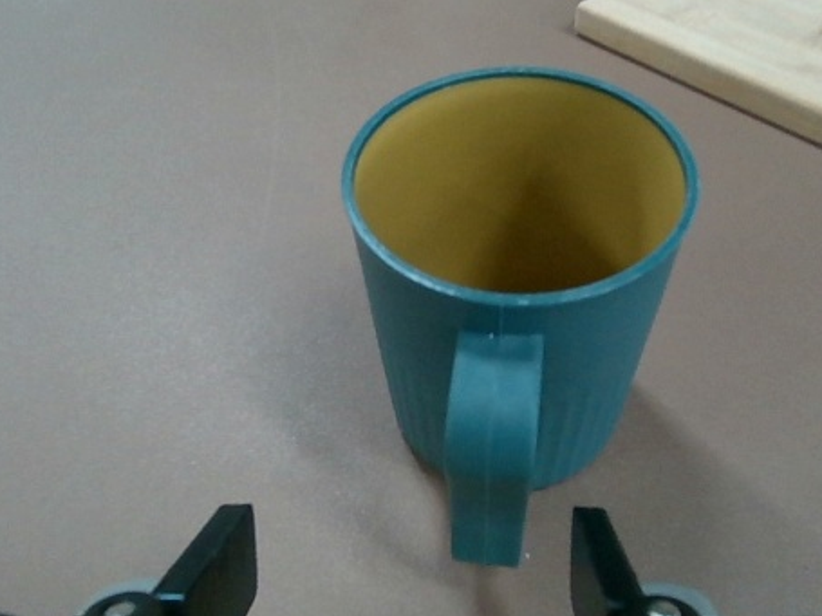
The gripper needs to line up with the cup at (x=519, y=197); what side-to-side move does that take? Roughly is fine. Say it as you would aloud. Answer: right by three centimetres
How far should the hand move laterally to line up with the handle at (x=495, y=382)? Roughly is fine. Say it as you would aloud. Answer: right by two centimetres
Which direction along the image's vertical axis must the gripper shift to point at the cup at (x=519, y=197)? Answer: up
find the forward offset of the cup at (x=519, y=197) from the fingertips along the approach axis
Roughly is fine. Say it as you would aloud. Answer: six centimetres
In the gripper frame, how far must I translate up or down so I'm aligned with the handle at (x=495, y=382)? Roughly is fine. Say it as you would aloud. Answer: up by five centimetres
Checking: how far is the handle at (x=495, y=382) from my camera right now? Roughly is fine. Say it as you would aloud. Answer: fourteen centimetres
